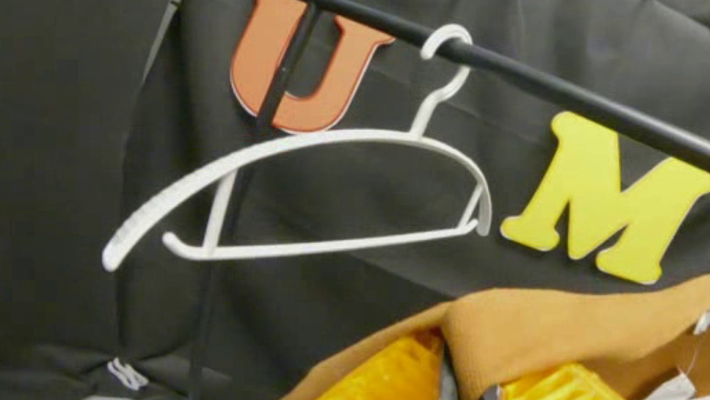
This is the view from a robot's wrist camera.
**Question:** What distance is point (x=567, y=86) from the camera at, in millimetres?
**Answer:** 216 mm.

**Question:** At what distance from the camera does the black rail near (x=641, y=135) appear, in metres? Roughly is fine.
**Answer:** 0.19 m.

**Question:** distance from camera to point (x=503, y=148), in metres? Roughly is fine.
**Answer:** 0.68 m.

